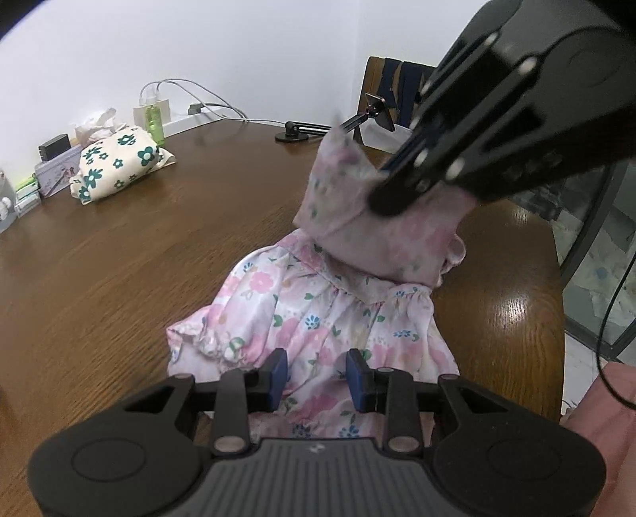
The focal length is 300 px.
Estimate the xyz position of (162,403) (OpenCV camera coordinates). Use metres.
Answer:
(-0.050, 0.036, 0.080)

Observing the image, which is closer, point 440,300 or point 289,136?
point 440,300

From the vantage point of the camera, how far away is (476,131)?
8.2 cm

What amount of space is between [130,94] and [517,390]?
75.9 cm

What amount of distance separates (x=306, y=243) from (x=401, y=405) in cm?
13.0

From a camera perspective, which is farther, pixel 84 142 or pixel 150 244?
pixel 84 142

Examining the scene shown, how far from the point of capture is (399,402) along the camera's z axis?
79 mm

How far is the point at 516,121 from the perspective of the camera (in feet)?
0.213

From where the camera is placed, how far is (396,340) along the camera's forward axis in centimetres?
15.9

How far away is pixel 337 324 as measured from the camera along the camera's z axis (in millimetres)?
163

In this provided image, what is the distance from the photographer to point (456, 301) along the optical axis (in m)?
0.221

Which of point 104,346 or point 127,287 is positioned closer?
point 104,346

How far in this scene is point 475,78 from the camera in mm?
98

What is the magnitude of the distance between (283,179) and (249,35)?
59.4 cm

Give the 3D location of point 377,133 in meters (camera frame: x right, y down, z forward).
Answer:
(0.152, -0.412, 0.710)

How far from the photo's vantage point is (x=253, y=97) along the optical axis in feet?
2.309

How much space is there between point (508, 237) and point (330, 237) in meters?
0.259

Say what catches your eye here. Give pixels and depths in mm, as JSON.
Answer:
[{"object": "brown wooden table", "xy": [159, 259], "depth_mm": 236}, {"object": "phone stand", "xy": [294, 133], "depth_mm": 464}, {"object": "chair", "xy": [394, 92], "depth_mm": 732}, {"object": "green bottle", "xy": [155, 119], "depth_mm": 449}, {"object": "pink floral dress", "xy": [318, 318], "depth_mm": 163}]
